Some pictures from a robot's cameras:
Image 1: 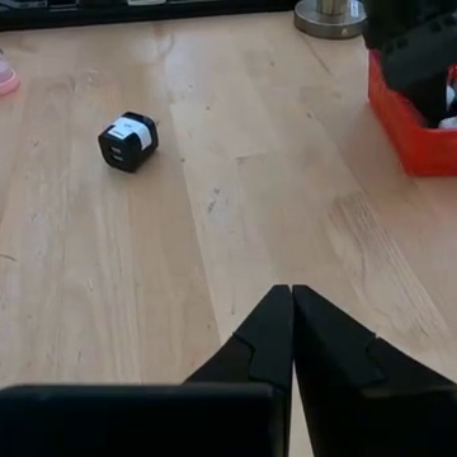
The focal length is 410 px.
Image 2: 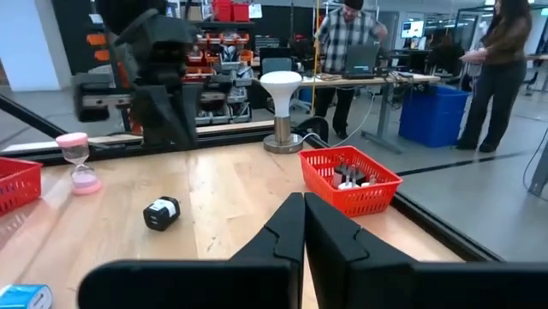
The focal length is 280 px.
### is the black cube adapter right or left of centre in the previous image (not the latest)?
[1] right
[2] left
2

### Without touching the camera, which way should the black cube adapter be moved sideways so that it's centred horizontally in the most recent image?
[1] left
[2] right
2

